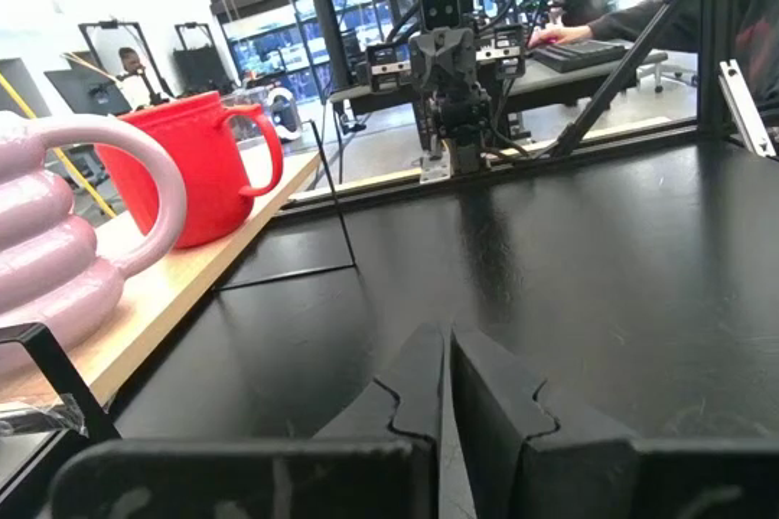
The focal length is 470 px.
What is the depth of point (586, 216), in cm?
54.8
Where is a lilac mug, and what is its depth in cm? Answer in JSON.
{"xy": [22, 273], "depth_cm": 19.7}
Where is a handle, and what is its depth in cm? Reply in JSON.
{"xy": [77, 129], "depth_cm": 22.6}
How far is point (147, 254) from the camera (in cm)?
25.6
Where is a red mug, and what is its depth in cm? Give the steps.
Location: (186, 124)
Opposite edges: (186, 98), (240, 223)
Span in pixels = √((240 − 186)² + (223 − 98)²) = 136 px
Physical span ≈ 8.7 cm
Depth = focal length × physical span ÷ span in pixels = 470 × 8.7 ÷ 136 = 30.1 cm
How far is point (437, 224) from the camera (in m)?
0.64
